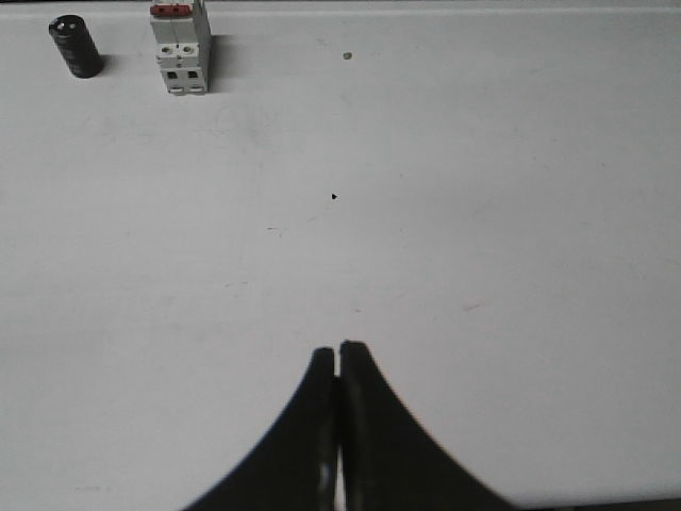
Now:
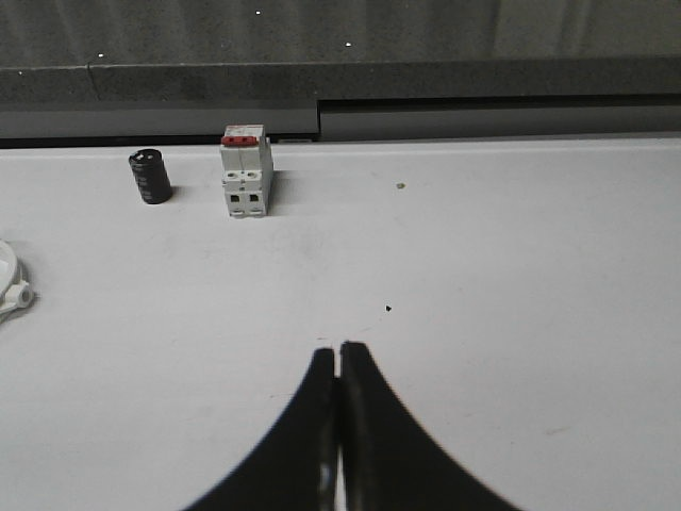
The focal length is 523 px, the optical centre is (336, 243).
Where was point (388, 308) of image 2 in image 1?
[334, 196]
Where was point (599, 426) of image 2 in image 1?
[510, 301]
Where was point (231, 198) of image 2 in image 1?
[168, 75]
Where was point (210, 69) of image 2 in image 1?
out of view
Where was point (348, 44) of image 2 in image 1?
out of view
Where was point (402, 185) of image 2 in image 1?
[349, 55]
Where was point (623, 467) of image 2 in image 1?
[525, 335]
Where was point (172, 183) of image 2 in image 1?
[102, 52]
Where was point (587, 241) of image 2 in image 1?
[525, 120]
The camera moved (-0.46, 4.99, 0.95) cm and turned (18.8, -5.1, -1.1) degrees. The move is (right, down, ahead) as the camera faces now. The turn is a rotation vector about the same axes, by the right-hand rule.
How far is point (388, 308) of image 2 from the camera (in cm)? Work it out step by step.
Match in image 1: (334, 196)
Lens distortion: small
Corrected for the turn = (334, 196) rotated by (-18.8, 5.1, 1.1) degrees = (381, 371)
Parallax in y = 371 - 308 = 63 px
Pixels from centre = 371 - 243 = 128 px
Depth = (focal length * move down - pixels from centre * move ahead) / parallax = (523 * 4.99 - 128 * 0.95) / 63 = (2609.77 - 121.6) / 63 = 2488.17 / 63 = 39.5 cm
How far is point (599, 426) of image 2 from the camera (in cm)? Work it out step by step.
Match in image 1: (510, 301)
Lens distortion: small
Corrected for the turn = (510, 301) rotated by (-18.8, 5.1, 1.1) degrees = (582, 499)
Parallax in y = 499 - 426 = 73 px
Pixels from centre = 499 - 243 = 256 px
Depth = (focal length * move down - pixels from centre * move ahead) / parallax = (523 * 4.99 - 256 * 0.95) / 73 = (2609.77 - 243.2) / 73 = 2366.57 / 73 = 32.4 cm
